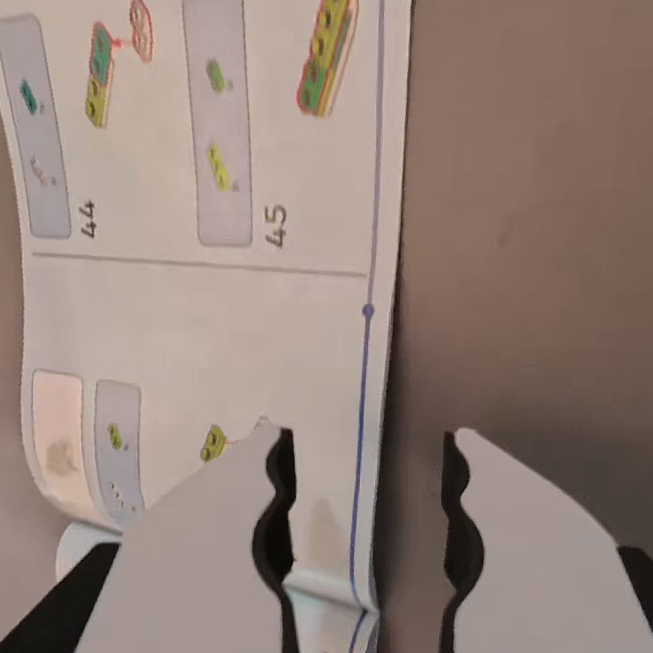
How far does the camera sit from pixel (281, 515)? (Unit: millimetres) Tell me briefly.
Pixel (281, 515) sits 99 mm from the camera.
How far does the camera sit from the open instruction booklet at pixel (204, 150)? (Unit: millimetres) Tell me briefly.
The open instruction booklet at pixel (204, 150) sits 172 mm from the camera.
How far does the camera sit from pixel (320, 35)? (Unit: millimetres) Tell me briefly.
Pixel (320, 35) sits 153 mm from the camera.
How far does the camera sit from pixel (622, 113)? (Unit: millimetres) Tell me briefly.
Pixel (622, 113) sits 126 mm from the camera.
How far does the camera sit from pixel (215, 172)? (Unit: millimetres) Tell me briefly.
Pixel (215, 172) sits 171 mm from the camera.
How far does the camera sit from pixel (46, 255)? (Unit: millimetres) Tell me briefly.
Pixel (46, 255) sits 204 mm from the camera.
